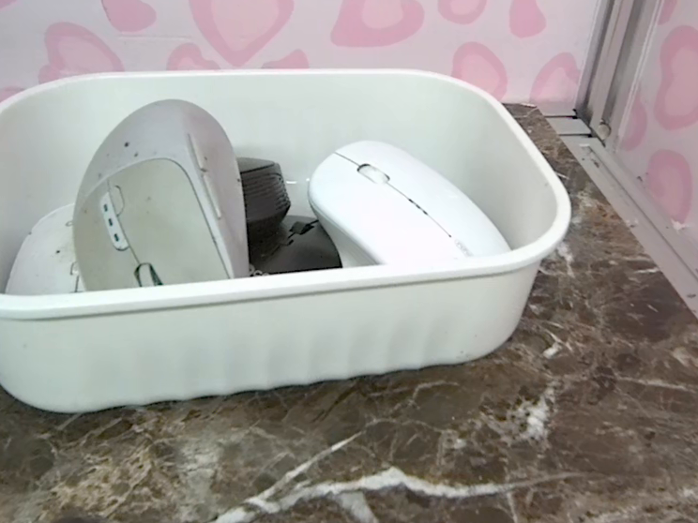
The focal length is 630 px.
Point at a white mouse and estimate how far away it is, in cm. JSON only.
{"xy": [391, 208], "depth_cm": 27.6}
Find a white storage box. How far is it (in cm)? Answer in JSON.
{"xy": [178, 341], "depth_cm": 21.9}
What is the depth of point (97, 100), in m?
0.321
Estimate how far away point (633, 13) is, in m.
0.498
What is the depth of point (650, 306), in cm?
32.2
